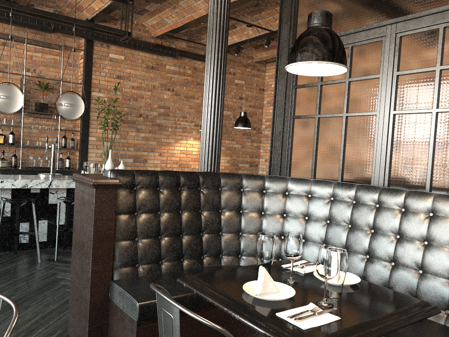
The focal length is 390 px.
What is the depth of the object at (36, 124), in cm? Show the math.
Endpoints: (36, 117), (36, 130)
Real span ≈ 21.1 cm
Span in pixels = 130 − 117 = 13 px
Depth = focal length × real span / span in pixels = 390 × 21.1 / 13 = 633.0 cm
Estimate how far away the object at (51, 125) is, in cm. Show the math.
Endpoints: (53, 117), (51, 131)
Real span ≈ 24.1 cm
Span in pixels = √((53 − 51)² + (131 − 117)²) = 14 px
Depth = focal length × real span / span in pixels = 390 × 24.1 / 14 = 671.4 cm
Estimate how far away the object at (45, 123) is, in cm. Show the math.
Endpoints: (46, 117), (45, 130)
Real span ≈ 23.2 cm
Span in pixels = √((46 − 45)² + (130 − 117)²) = 13 px
Depth = focal length × real span / span in pixels = 390 × 23.2 / 13 = 696.0 cm
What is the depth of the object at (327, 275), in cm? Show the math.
Endpoints: (329, 245), (325, 309)
Real span ≈ 26.7 cm
Span in pixels = √((329 − 325)² + (309 − 245)²) = 64 px
Depth = focal length × real span / span in pixels = 390 × 26.7 / 64 = 162.7 cm
